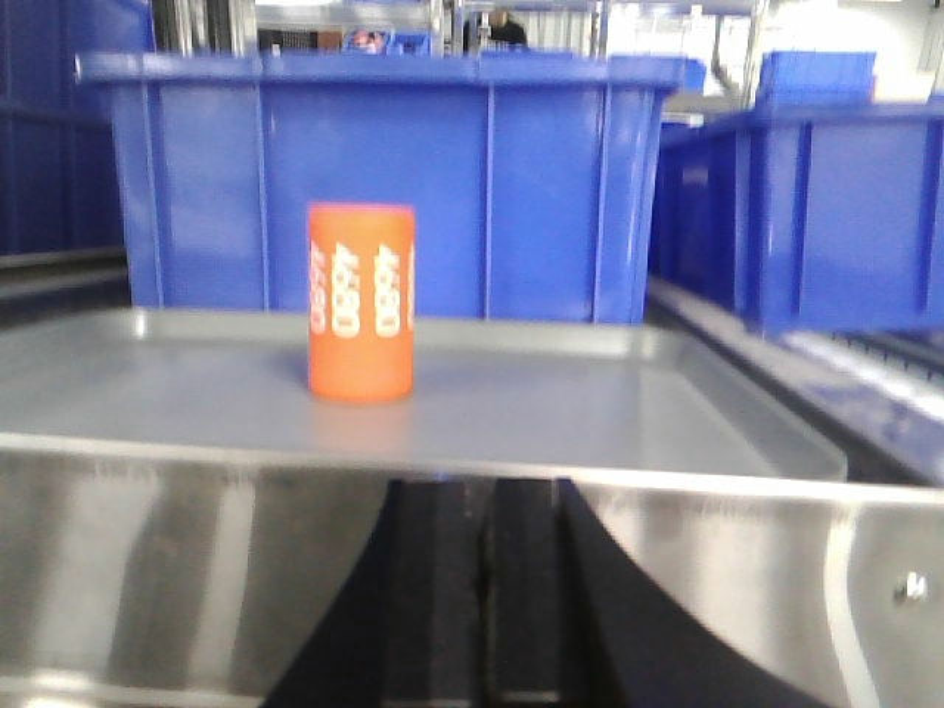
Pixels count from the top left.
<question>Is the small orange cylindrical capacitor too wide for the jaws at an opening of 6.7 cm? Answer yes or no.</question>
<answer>No</answer>
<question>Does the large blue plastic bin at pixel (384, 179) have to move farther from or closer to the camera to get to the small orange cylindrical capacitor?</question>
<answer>Closer</answer>
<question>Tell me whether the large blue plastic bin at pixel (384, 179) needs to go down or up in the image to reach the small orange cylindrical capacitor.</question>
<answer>Down</answer>
